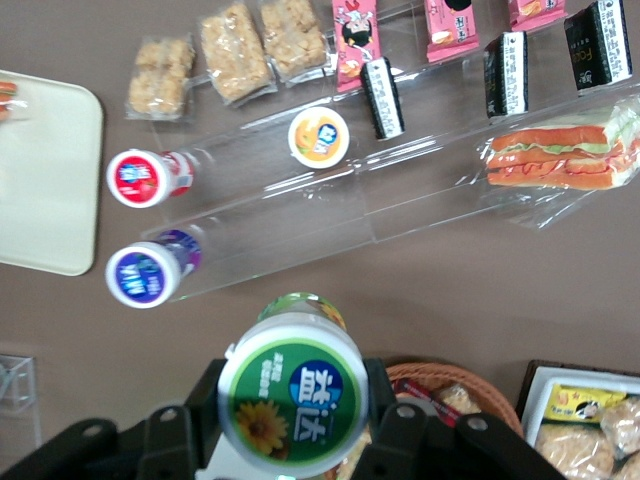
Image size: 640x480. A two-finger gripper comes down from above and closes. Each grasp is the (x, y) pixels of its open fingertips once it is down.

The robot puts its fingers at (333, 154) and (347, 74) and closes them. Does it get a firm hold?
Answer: No

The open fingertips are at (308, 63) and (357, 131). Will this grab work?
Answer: No

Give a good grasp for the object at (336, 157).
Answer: [[293, 167], [347, 111]]

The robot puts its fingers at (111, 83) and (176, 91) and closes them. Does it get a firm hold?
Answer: No

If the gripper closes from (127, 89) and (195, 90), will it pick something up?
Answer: Yes

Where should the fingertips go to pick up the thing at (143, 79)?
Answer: [[128, 78], [196, 88]]

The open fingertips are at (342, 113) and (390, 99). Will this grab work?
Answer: No

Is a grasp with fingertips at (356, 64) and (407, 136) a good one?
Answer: Yes

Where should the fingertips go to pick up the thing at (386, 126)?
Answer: [[355, 111], [404, 95]]

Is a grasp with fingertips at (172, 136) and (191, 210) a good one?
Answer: No

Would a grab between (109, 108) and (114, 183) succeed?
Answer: No

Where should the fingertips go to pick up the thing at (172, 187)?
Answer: [[144, 140], [159, 213]]

